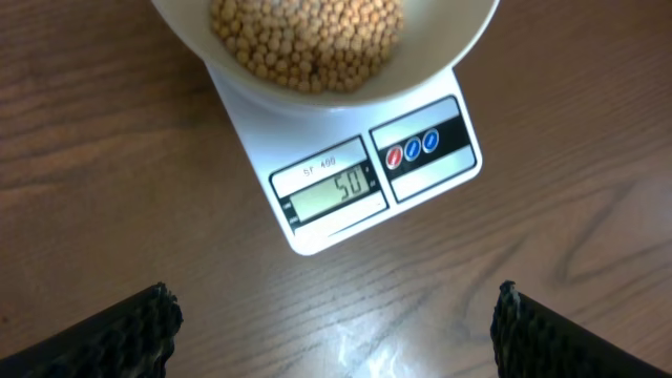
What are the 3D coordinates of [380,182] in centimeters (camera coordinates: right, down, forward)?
(2.9, -0.5, 23.6)

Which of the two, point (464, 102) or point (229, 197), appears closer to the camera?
point (229, 197)

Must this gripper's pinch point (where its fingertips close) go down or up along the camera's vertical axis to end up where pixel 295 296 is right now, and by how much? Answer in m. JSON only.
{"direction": "down", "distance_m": 0.044}

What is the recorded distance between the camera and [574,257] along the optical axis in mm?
279

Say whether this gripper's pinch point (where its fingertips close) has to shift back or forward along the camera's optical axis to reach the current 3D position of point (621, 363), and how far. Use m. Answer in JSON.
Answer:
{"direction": "back", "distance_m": 0.035}

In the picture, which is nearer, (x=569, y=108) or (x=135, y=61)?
(x=135, y=61)

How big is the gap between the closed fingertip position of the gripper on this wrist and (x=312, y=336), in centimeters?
17.1

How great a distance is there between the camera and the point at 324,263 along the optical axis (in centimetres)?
24.9

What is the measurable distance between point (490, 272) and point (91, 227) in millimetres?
291

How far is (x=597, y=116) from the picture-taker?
0.280 meters

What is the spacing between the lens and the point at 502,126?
26.8cm

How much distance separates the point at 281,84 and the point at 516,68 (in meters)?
0.190

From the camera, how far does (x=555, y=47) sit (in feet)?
0.897

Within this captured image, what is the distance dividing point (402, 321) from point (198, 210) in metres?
0.171

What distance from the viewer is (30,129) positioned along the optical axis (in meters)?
0.219

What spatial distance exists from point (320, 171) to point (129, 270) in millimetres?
146

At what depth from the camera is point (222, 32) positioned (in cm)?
19.2

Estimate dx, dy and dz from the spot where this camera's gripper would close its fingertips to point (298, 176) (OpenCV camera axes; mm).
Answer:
(-25, -42, 130)

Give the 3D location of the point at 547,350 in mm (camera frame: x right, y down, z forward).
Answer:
(47, 36, 76)

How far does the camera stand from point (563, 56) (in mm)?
275

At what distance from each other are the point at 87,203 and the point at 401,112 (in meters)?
0.219

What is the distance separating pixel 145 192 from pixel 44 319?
10.5cm

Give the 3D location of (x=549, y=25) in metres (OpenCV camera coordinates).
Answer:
(0.170, -0.132, 0.272)

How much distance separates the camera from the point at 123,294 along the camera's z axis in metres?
0.229

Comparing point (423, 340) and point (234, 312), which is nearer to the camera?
point (234, 312)
